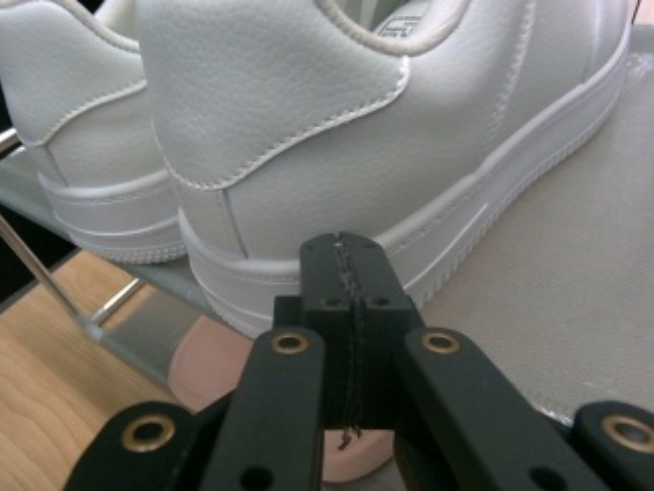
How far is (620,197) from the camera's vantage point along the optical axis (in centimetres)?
17.8

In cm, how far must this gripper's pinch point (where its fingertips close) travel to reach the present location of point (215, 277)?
3.4

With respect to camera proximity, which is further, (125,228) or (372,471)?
(372,471)

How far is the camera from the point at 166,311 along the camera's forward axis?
0.408 meters

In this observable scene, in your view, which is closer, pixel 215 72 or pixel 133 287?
pixel 215 72

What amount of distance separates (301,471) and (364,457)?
247 mm

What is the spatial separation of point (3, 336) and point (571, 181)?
49.9 cm

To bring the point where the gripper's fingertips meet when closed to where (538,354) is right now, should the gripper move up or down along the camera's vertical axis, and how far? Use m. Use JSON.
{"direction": "down", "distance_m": 0.024}

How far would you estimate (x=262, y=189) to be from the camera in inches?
3.68

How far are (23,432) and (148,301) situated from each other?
0.145 metres

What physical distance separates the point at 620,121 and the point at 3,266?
138.3 centimetres

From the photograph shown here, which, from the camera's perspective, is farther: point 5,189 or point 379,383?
point 5,189

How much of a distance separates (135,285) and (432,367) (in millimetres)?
425

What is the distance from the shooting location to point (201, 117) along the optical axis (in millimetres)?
86

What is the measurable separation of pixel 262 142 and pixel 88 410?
35.3 centimetres

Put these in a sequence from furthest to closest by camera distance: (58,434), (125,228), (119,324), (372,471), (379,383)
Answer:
(119,324) > (58,434) > (372,471) > (125,228) > (379,383)

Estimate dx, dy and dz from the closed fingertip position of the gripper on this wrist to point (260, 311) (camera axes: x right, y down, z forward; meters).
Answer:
(-0.021, 0.012, 0.012)

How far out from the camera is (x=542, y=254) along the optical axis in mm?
166

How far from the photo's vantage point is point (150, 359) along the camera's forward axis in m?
0.370

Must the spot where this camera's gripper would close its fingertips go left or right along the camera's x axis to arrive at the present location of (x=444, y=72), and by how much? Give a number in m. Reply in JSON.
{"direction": "right", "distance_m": 0.023}

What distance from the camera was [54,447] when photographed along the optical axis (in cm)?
33.0

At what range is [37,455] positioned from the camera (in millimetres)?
328

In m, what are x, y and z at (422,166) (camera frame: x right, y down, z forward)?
(0.022, -0.018, 0.105)

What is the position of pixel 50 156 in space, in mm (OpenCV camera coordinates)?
(-95, -30, 145)

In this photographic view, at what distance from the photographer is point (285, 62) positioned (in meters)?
0.080

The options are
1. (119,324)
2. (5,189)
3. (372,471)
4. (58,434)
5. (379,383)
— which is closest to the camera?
(379,383)

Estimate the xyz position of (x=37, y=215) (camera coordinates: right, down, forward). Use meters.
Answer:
(-0.153, -0.016, 0.224)
